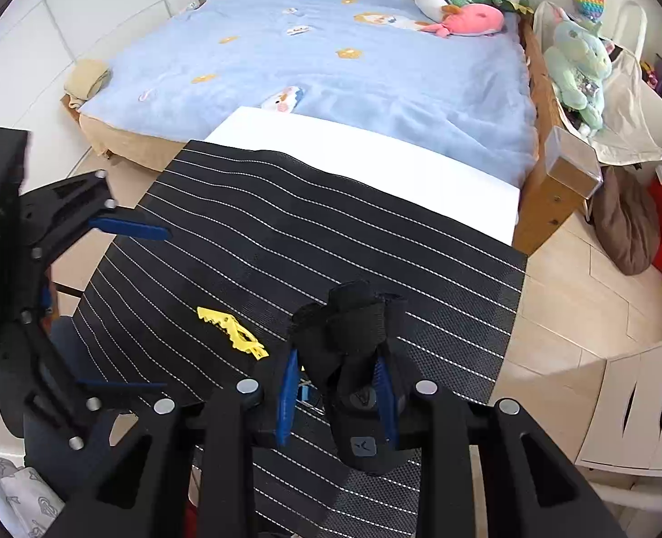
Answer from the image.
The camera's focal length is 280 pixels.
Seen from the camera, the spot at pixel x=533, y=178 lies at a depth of 259 mm.
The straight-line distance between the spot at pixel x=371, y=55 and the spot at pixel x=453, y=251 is 588 mm.
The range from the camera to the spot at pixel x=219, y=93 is 485 mm.
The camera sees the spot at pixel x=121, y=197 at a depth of 993 mm.
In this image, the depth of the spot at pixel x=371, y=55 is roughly 526 mm.
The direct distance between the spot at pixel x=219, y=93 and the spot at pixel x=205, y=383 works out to 572 mm.
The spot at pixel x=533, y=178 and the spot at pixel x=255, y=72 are 611 mm apart.
